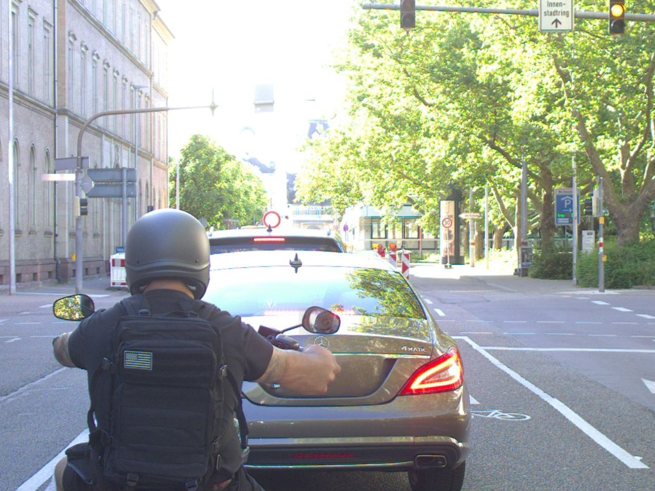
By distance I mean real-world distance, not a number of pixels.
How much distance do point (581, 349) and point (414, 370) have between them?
625 inches

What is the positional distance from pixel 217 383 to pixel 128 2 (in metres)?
72.6

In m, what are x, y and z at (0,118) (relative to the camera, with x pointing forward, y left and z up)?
(48.34, 8.98, 3.47)

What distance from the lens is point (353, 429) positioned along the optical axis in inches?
357

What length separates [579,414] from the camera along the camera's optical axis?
15.4m

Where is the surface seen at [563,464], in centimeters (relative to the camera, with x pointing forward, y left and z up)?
(1197, -161, -148)

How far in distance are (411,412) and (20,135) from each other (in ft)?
142

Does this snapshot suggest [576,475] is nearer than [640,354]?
Yes

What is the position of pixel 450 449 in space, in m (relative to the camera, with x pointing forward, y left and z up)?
(9.21, -0.65, -1.06)

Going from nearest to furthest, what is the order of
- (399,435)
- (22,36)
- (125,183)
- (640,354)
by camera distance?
(399,435), (640,354), (22,36), (125,183)

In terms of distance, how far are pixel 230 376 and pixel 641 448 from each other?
8526 mm

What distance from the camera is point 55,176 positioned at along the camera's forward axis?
189 feet

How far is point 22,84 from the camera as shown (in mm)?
50806

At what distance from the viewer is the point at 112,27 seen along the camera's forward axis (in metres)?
69.2

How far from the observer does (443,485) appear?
32.6ft

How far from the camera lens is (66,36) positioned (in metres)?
60.0

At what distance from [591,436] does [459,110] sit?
58.7 m

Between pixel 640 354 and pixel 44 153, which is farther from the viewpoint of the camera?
pixel 44 153

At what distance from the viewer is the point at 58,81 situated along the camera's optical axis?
58.2 m

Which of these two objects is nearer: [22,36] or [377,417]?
[377,417]

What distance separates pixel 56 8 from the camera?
5765cm

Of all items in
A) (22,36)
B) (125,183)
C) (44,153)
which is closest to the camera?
(22,36)

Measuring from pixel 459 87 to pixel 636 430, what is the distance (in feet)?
187
